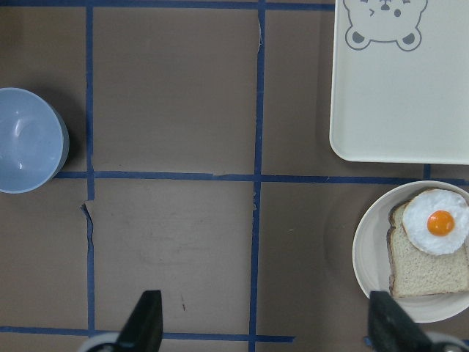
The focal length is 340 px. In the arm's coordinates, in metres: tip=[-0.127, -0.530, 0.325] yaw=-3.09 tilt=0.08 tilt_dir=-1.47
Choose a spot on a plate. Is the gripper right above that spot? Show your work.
Plate: pixel (370, 257)
Spot straight below the gripper: (248, 210)
Gap right in the picture ≈ 0.174 m
Gap up in the picture ≈ -0.069 m
Picture right, in the arm's axes = (cos(yaw), sin(yaw)) = (cos(-3.09), sin(-3.09)) = (-0.999, -0.052)
Picture up, in the arm's axes = (-sin(yaw), cos(yaw)) = (0.052, -0.999)
Move = gap right * picture right + gap up * picture up = 0.174 * (-0.999, -0.052) + (-0.069) * (0.052, -0.999) = (-0.177, 0.060) m
New position = tip + move = (-0.127, -0.530) + (-0.177, 0.060) = (-0.304, -0.470) m
Length of the move = sqrt((-0.177)^2 + 0.060^2) = 0.187 m
Lined up (within 0.02 m)? 0.187 >= 0.02, so no
